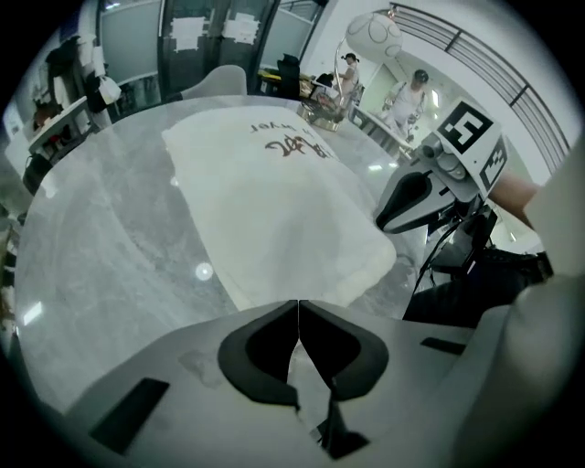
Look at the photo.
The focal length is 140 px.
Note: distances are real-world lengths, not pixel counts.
The spot at pixel (229, 267) and the spot at pixel (208, 290) are 2.8 centimetres apart.
Seen from the camera, the spot at pixel (227, 287) lies at a depth of 10.9 centimetres.
From the camera's viewpoint, the farther of the spot at pixel (186, 299) and the spot at pixel (167, 220) is the spot at pixel (167, 220).
distance from the spot at pixel (227, 287) to the spot at pixel (167, 220) is roughly 9.5 centimetres
The direct distance between the spot at pixel (186, 274) and the spot at pixel (186, 299) works out to 2.2 centimetres.
